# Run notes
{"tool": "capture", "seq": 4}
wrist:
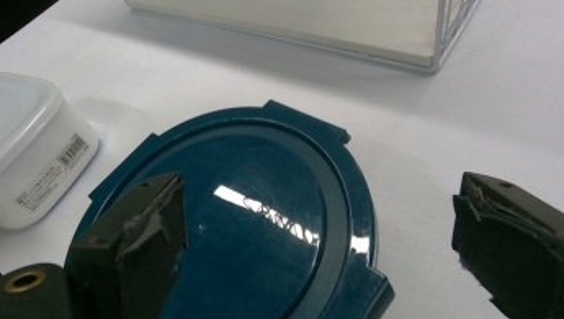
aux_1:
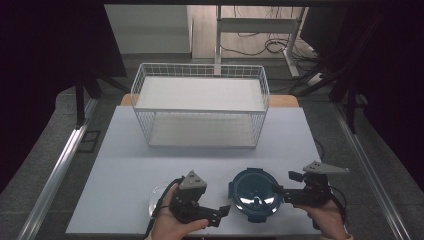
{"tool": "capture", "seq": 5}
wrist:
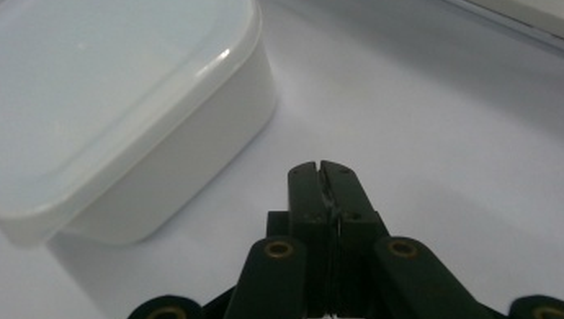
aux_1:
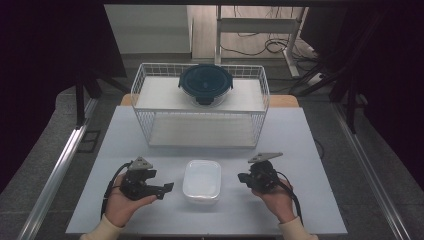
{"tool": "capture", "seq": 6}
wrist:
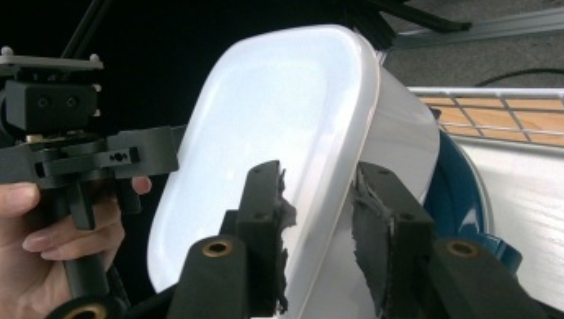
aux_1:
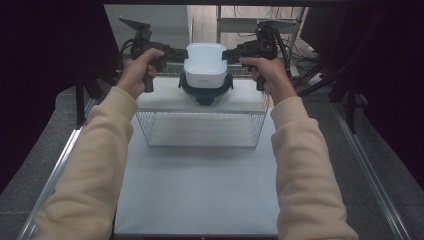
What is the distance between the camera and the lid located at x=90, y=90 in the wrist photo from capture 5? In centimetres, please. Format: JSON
{"value_cm": 13.3}
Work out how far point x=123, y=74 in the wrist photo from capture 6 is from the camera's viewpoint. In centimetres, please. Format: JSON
{"value_cm": 111.7}
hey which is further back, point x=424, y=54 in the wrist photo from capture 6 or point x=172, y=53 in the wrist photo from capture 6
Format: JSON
{"value": "point x=424, y=54 in the wrist photo from capture 6"}
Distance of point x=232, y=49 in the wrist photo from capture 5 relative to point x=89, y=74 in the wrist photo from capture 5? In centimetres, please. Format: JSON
{"value_cm": 5.7}
